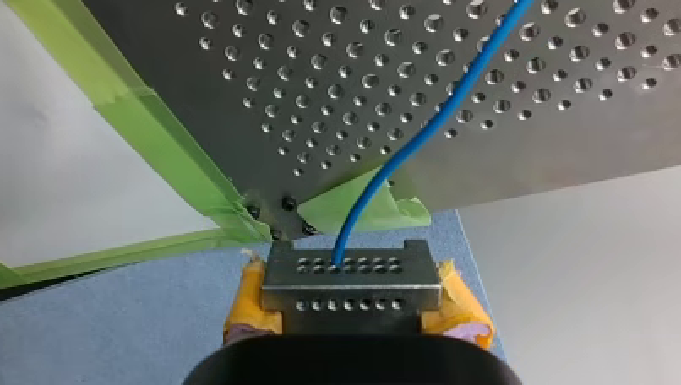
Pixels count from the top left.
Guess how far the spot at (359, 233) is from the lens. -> 0.384m
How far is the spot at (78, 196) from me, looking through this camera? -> 0.381m
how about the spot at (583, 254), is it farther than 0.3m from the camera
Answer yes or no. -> yes
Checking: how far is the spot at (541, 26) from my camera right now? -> 0.242m
